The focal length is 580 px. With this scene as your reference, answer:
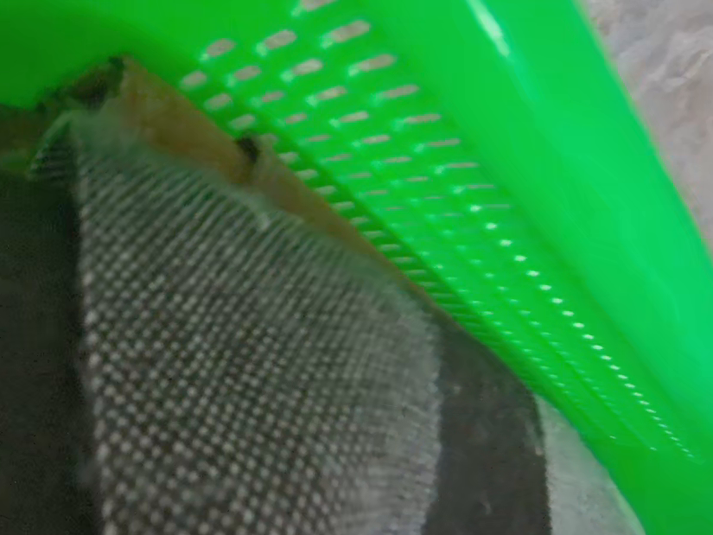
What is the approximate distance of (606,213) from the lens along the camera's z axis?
0.426ft

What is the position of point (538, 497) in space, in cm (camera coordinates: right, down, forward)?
(3.8, 4.9, 14.3)

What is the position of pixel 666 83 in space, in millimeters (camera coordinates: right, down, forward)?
(127, -72, 329)

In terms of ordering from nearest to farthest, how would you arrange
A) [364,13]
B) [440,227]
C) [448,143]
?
[364,13], [448,143], [440,227]

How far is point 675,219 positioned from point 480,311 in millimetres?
53

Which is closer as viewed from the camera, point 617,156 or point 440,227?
point 617,156

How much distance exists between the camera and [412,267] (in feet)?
0.54

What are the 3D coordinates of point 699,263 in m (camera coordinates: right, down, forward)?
(0.069, 0.001, 0.157)

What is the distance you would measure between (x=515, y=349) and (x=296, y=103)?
0.12 m

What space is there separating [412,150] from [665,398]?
5.76 inches

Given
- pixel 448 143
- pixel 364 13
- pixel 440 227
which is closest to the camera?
pixel 364 13

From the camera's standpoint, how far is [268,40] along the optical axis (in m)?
0.10

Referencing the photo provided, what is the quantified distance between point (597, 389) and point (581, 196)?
12.6 centimetres

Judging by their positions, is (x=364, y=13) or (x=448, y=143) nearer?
(x=364, y=13)

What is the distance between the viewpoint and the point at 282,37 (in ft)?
0.32

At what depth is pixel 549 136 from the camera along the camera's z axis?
0.359 ft

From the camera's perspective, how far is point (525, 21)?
0.09 m

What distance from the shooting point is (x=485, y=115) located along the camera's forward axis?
0.348 feet

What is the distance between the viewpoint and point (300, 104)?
113mm

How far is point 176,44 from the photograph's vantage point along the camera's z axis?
0.10 meters

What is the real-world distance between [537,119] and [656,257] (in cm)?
5.6
